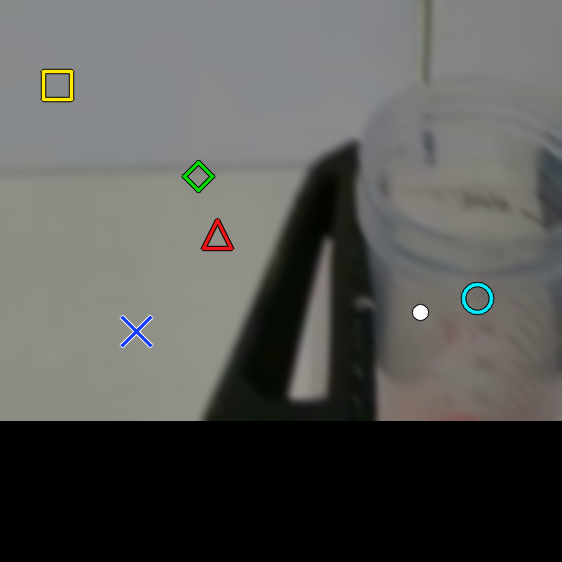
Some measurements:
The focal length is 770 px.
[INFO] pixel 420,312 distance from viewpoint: 9.8 centimetres
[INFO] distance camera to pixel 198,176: 28.8 centimetres
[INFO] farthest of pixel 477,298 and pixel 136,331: pixel 136,331
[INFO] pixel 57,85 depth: 27.0 centimetres
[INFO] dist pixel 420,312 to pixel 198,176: 19.7 centimetres
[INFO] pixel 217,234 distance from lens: 26.4 centimetres
